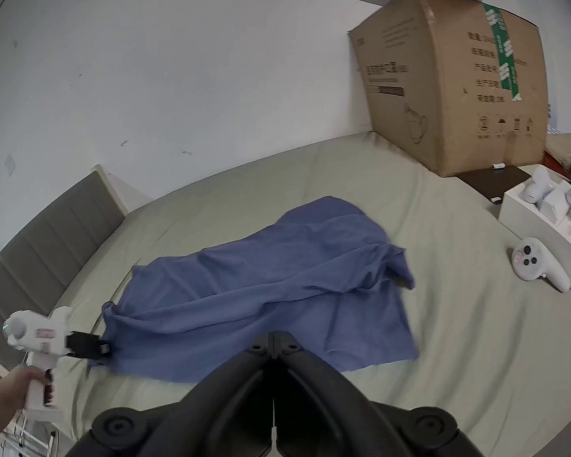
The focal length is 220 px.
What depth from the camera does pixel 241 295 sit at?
334 millimetres

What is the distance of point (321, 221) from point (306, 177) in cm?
30.9

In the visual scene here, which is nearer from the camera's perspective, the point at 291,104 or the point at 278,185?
the point at 278,185

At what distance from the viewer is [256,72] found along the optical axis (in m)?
0.851

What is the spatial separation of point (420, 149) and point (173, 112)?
106.6cm

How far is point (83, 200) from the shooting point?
0.874 meters

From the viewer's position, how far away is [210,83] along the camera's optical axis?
863 millimetres

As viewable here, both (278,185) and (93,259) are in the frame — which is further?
(93,259)

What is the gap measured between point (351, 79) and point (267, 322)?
1.052 m

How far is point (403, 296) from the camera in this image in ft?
0.927

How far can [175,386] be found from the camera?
246 millimetres

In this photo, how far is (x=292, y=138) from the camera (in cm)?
102.9

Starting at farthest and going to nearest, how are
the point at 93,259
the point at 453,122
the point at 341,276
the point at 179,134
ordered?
the point at 179,134, the point at 93,259, the point at 453,122, the point at 341,276

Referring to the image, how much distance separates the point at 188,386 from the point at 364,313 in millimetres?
268

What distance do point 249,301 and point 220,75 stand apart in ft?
3.263

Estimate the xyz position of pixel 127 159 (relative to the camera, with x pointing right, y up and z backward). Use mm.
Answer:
(-894, 410, -1034)

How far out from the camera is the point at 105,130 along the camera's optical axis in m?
0.918

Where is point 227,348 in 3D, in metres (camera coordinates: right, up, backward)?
(-0.081, -0.168, -0.279)

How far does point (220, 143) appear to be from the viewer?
1.032 meters

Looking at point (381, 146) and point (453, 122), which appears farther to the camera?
point (381, 146)

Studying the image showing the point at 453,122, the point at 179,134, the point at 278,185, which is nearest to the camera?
the point at 453,122

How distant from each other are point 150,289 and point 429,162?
807mm

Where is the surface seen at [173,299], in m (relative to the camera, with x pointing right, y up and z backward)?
(-0.218, -0.137, -0.388)
